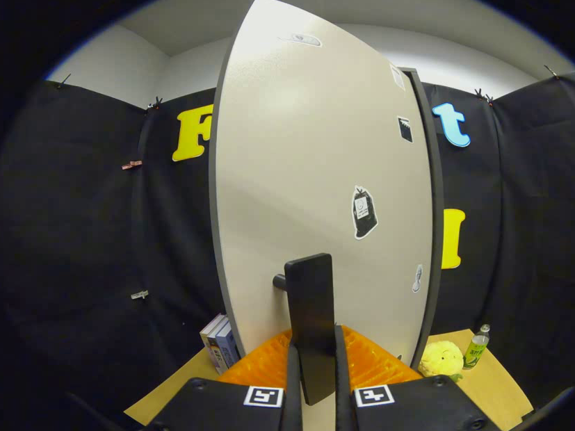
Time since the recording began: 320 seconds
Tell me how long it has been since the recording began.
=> It has been 320 seconds since the recording began.
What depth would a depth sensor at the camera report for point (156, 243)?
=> around 83.1 centimeters
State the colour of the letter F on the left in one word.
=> Yellow
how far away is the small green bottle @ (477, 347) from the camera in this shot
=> around 35.6 centimeters
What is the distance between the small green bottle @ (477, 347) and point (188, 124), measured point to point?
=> around 136.7 centimeters
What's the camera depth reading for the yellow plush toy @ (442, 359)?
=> around 39.7 centimeters
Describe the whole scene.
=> A large pale panel with a dark edge and several stickers stands in the middle, with a dark gripper in front of it. Black curtains with colourful letters hang on either side below a white wall. Books sit at the lower left, and a fluffy yellow item and a bottle sit at the lower right.
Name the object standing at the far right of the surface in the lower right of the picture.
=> A small bottle
